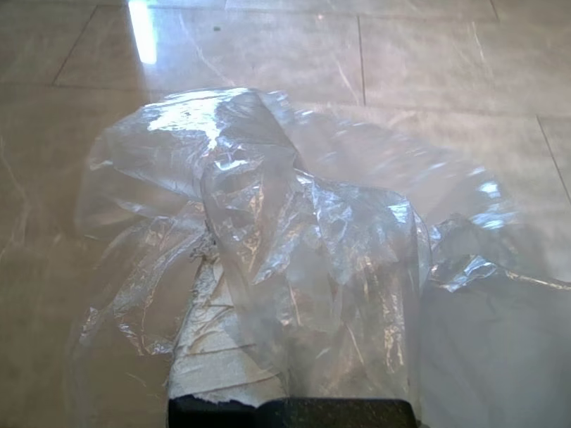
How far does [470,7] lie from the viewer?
146.2 cm

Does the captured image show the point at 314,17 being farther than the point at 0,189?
Yes

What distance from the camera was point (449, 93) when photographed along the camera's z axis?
1.206 metres

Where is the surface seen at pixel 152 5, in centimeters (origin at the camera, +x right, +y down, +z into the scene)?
(-42.0, -65.6, 138.7)

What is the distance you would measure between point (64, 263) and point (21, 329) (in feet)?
0.460

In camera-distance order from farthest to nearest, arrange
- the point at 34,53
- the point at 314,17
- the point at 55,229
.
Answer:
the point at 314,17 > the point at 34,53 > the point at 55,229

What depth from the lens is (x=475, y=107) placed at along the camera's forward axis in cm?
117.7

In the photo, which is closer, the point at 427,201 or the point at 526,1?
the point at 427,201

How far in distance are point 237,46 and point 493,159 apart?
71.8cm

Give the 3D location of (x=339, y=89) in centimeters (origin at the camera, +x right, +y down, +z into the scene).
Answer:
(13.1, -31.8, 119.0)

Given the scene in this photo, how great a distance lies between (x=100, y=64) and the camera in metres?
1.199

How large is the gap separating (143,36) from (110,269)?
779 mm

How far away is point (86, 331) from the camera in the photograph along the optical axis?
0.754 m

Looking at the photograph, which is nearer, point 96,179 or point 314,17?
point 96,179

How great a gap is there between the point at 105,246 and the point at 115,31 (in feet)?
2.499

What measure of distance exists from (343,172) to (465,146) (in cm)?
29.9

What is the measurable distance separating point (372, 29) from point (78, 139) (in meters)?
0.885

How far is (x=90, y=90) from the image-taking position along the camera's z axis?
3.713 feet

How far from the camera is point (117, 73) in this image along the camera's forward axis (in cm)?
117.8

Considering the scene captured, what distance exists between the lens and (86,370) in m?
0.719

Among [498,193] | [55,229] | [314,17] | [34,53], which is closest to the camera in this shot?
[55,229]

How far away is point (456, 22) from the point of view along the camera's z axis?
1.403m

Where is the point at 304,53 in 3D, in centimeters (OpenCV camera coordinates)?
(4.7, -44.0, 127.1)
